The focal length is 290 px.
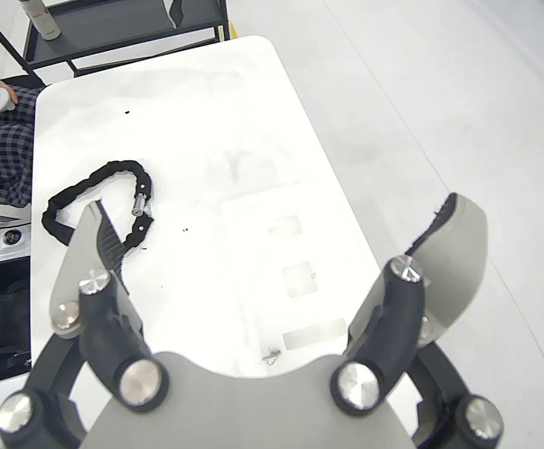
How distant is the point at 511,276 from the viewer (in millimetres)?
1097

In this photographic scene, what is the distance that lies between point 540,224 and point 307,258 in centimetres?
122.7

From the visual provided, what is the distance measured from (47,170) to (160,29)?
749mm

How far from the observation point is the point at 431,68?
1.40 metres

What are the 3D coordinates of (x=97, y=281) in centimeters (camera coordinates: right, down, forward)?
(-5.1, 1.7, 8.4)

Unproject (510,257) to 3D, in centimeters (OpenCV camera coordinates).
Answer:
(91.6, 13.0, 111.8)

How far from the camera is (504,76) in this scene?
1.38 m

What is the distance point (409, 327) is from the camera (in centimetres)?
7.3

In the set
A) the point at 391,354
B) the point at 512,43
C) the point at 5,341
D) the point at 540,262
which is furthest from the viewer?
the point at 512,43

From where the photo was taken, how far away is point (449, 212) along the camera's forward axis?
3.56 inches

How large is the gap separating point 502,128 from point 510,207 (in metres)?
0.41

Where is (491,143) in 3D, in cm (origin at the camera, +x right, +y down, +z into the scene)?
(99.9, -36.5, 126.7)

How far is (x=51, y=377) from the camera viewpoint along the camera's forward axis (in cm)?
7.7

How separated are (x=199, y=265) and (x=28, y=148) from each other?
20.54 inches

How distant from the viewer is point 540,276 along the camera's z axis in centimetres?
109.4

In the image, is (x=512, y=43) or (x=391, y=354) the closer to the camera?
(x=391, y=354)

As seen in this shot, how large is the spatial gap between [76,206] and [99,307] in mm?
575

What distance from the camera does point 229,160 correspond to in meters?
0.57

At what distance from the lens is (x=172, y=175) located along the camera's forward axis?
0.56 meters

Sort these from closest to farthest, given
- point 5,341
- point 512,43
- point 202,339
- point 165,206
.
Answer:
point 202,339, point 165,206, point 5,341, point 512,43

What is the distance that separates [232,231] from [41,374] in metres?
0.45

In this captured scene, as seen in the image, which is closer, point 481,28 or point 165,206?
point 165,206

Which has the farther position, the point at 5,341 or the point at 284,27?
the point at 284,27
